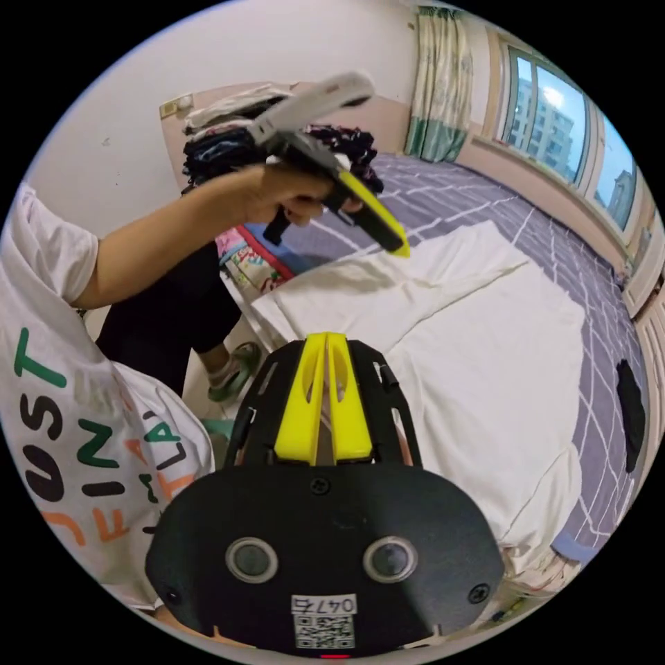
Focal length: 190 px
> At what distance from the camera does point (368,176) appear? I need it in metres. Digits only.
0.653
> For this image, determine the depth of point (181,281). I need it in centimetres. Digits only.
36.6
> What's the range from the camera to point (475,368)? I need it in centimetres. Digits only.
25.7
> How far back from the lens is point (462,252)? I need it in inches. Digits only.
16.8
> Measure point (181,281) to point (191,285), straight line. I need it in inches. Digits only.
1.3
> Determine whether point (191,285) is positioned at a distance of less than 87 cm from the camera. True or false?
true
